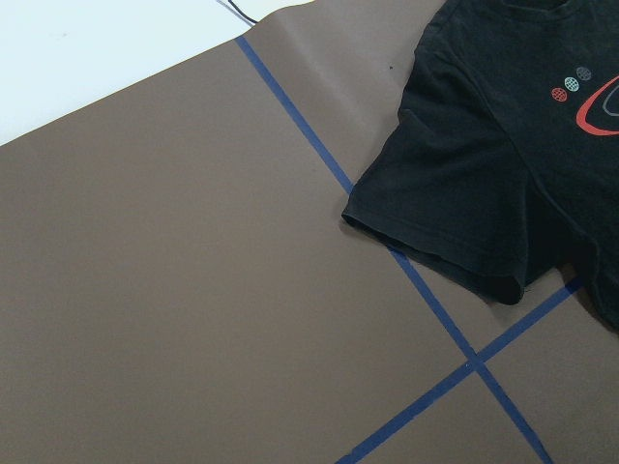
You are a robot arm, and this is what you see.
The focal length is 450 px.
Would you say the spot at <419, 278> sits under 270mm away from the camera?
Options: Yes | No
No
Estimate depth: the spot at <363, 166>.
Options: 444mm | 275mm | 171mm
444mm
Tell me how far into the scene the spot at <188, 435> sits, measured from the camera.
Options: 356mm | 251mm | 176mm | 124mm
356mm
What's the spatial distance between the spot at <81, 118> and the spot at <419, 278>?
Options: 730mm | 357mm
357mm
